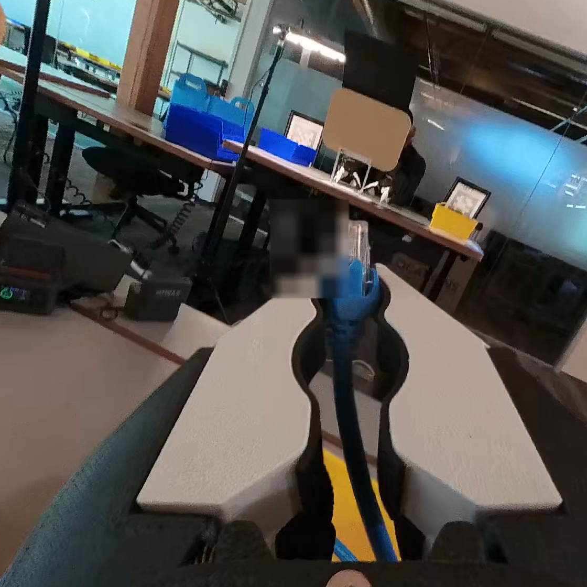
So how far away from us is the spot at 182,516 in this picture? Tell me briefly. About 65 millimetres.
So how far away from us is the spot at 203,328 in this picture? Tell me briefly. About 778 millimetres.
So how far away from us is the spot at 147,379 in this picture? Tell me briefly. About 598 millimetres.
